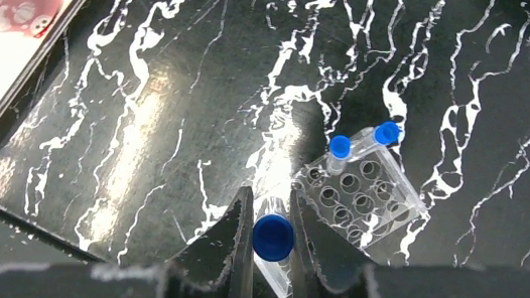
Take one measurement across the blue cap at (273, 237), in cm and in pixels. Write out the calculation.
Real size ~ 1.5 cm
Endpoints: (273, 213), (273, 261)
Size in the image = 261 - 213 = 48 px
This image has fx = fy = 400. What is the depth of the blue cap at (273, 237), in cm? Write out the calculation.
Distance from the camera = focal length * real size / size in the image = 400 * 1.5 / 48 = 12.5 cm
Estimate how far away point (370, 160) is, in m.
0.323
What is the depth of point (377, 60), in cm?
32.7
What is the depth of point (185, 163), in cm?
34.6
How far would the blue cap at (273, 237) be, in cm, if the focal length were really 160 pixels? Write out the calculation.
Distance from the camera = focal length * real size / size in the image = 160 * 1.5 / 48 = 5.0 cm
